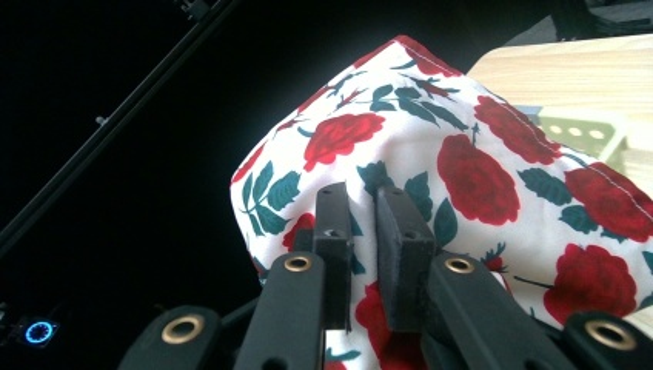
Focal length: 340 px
Question: Can you tell if the spot at (373, 295) is closer to the camera than the spot at (230, 301)? True or false?
Answer: True.

Question: Please report the distance between the lens and the spot at (622, 227). Report lengths in millimetres. Leave out the unit.
Answer: 122

Question: What's the camera depth reading for the spot at (570, 276), in millimetres? Leave out the unit.
Answer: 110

Question: What's the camera's distance to the spot at (481, 219), in millimetres? Leave out the unit.
Answer: 110

